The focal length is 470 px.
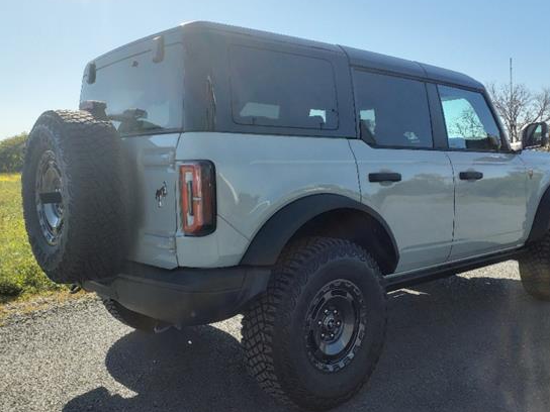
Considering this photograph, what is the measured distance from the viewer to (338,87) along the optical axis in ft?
9.52

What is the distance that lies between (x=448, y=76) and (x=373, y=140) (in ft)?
3.93

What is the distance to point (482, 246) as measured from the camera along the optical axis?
378 centimetres

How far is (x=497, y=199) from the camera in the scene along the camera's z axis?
3.79m

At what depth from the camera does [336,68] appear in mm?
2918

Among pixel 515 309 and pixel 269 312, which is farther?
pixel 515 309

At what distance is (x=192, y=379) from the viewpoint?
3022 millimetres

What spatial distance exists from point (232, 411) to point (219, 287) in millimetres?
843

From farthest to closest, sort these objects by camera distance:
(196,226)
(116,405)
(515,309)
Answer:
(515,309) > (116,405) > (196,226)

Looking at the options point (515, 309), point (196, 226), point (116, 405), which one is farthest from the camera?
point (515, 309)

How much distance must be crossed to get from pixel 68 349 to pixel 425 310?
302 cm

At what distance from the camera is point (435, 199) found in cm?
326

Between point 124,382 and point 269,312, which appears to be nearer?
point 269,312

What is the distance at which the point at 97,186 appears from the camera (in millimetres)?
2296

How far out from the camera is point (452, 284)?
525cm

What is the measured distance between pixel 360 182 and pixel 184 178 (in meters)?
1.10

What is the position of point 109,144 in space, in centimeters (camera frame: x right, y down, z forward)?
(-82, -30, 238)

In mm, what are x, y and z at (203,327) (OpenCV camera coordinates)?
(-596, 1022, 3979)

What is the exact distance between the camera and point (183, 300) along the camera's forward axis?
220 centimetres

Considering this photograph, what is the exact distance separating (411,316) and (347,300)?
175 centimetres

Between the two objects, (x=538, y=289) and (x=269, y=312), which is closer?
(x=269, y=312)

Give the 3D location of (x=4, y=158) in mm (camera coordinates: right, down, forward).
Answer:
(-38742, -6873, 69337)

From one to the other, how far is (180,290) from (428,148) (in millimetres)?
2080
